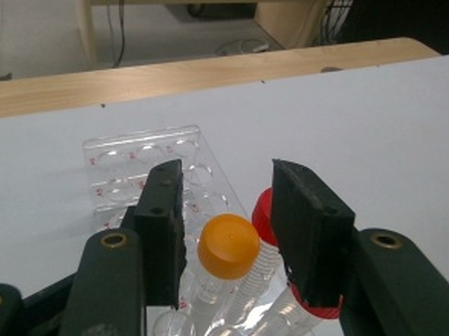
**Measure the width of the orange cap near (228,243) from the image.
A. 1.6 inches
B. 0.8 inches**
B. 0.8 inches

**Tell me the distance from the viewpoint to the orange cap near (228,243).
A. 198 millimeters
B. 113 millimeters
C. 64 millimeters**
B. 113 millimeters

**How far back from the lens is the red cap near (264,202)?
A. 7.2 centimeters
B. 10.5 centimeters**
B. 10.5 centimeters

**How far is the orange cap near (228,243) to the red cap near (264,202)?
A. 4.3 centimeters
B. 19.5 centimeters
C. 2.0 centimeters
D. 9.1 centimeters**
C. 2.0 centimeters

